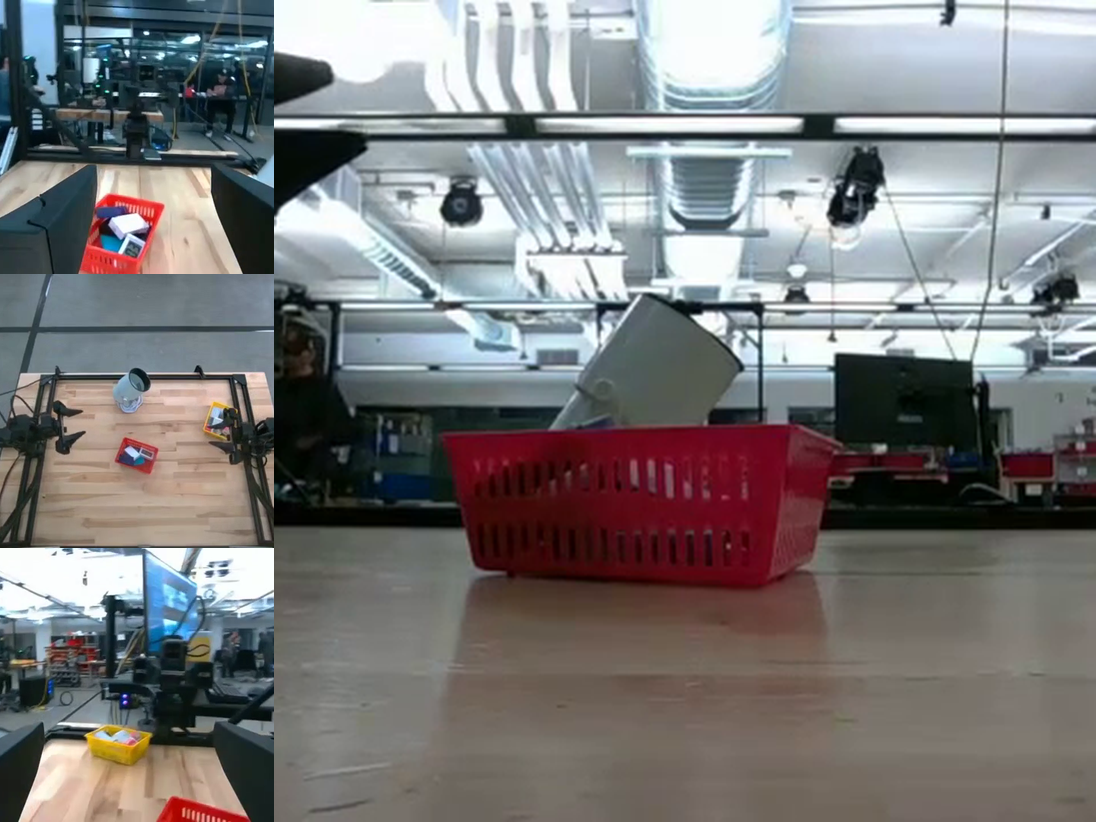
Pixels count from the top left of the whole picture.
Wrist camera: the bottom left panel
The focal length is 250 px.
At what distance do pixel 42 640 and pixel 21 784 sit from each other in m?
5.553

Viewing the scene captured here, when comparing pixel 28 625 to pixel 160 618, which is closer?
pixel 160 618

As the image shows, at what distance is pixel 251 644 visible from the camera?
4806 mm

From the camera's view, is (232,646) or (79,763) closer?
(79,763)

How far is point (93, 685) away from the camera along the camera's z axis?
5554 mm

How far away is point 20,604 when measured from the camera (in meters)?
4.873

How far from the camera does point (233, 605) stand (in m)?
4.813

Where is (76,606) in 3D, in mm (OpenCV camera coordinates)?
(-1266, -1641, 5025)

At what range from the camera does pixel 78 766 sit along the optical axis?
0.600 meters

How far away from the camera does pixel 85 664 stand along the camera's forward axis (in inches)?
212.45

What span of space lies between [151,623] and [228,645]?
4173mm

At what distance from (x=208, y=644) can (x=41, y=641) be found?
4718 millimetres

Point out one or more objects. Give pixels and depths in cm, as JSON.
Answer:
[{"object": "yellow tray", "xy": [119, 743], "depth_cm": 61.2}]

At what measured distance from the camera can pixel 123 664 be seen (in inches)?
49.88

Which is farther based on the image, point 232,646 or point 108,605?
point 232,646

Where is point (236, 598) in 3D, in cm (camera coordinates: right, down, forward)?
(182.2, -159.1, 477.0)

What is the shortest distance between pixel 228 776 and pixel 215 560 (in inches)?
204.45

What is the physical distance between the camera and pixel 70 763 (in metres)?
0.617
